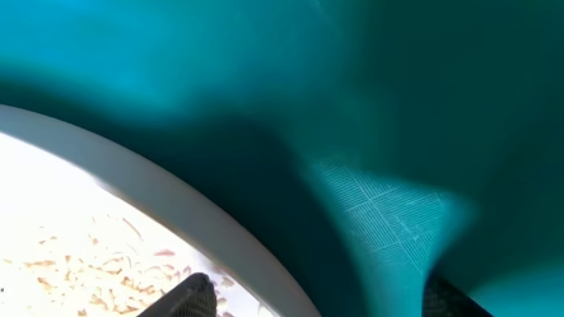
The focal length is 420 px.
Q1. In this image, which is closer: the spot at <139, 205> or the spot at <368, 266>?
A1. the spot at <139, 205>

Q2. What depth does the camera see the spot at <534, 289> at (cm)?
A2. 8.7 centimetres

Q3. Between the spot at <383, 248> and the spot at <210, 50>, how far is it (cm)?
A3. 5.6 centimetres

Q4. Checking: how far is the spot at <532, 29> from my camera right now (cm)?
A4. 6.3 centimetres

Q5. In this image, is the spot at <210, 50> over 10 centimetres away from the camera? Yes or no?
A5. no

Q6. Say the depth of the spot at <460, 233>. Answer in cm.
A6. 8.5 centimetres

